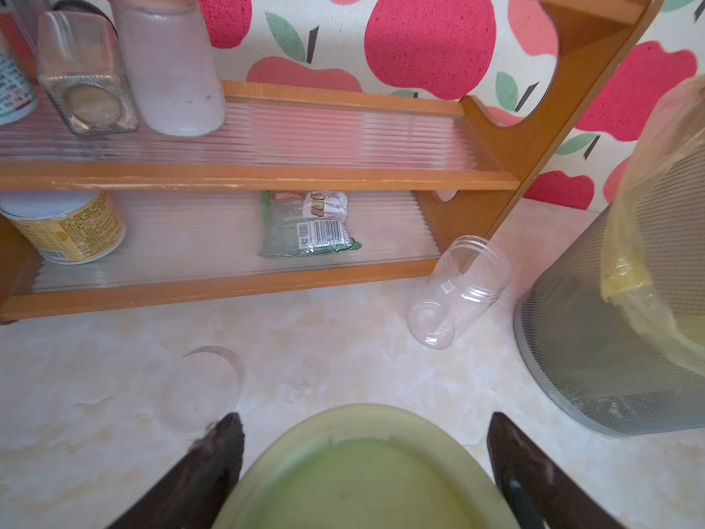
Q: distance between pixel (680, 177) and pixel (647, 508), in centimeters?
30.5 cm.
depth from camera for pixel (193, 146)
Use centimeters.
24.1 cm.
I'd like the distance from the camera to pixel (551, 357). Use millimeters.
322 mm.
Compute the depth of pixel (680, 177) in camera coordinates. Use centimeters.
18.4 cm.
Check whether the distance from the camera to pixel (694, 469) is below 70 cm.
Yep.
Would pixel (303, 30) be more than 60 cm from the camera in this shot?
Nope.
